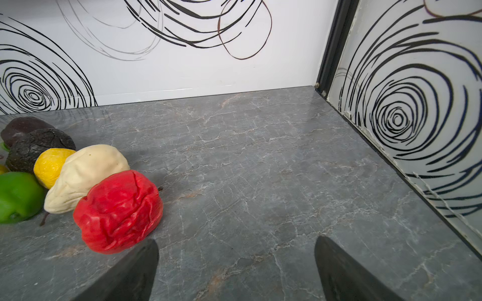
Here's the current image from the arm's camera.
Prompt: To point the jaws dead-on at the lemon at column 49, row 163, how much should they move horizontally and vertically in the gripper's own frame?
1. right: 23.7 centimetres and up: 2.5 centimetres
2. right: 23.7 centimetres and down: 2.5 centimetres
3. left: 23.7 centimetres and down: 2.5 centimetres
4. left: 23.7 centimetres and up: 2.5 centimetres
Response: 3

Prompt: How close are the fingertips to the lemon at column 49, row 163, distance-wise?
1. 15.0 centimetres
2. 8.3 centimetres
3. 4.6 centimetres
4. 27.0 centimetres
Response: 4

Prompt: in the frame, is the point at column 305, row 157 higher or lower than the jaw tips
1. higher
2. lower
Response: 1

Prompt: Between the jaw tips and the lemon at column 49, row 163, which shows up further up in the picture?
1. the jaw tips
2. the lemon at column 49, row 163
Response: 2

